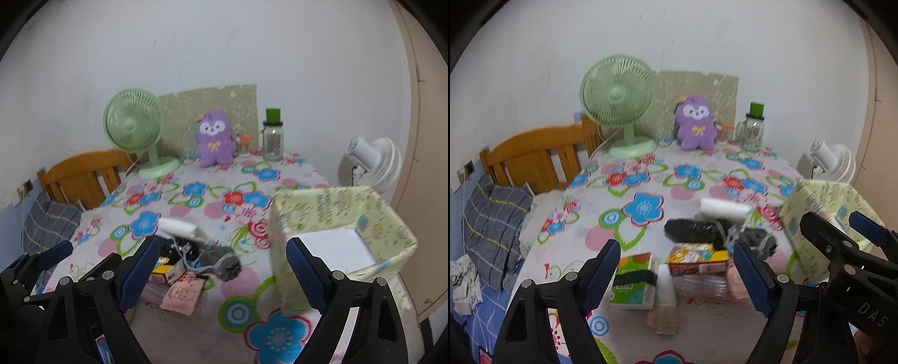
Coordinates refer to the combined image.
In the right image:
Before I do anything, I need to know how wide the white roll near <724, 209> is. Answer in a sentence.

I'd say 24 mm.

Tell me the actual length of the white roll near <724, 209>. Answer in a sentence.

It measures roughly 65 mm.

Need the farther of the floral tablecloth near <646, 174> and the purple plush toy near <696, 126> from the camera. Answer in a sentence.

It would be the purple plush toy.

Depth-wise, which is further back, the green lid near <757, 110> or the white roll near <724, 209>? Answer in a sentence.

The green lid is more distant.

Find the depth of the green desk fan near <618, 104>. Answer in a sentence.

That's 393 mm.

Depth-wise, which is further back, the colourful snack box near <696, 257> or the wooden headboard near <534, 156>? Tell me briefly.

Probably the wooden headboard.

